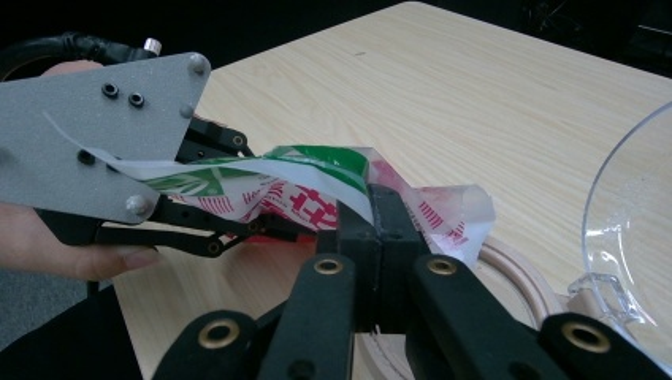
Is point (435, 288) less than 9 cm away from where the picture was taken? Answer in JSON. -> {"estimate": true}
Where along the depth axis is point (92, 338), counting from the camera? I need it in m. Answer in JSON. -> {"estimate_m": 0.299}
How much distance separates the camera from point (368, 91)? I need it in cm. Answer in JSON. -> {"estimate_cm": 42.2}
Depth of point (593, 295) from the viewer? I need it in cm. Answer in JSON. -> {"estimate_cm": 12.1}
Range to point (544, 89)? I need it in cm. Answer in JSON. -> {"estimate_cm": 40.1}
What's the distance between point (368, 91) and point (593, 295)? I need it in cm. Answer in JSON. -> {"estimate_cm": 34.4}
